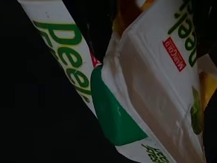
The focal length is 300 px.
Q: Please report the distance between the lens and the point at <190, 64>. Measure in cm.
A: It's about 10.4 centimetres away.
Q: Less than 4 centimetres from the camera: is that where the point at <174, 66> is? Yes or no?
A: No.
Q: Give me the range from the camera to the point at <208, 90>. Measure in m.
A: The camera is 0.125 metres from the point at <208, 90>.
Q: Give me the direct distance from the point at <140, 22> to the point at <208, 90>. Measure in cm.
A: That's roughly 5.4 centimetres.
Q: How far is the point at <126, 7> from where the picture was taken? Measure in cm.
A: 9.1 centimetres.
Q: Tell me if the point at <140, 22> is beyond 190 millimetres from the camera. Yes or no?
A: No.
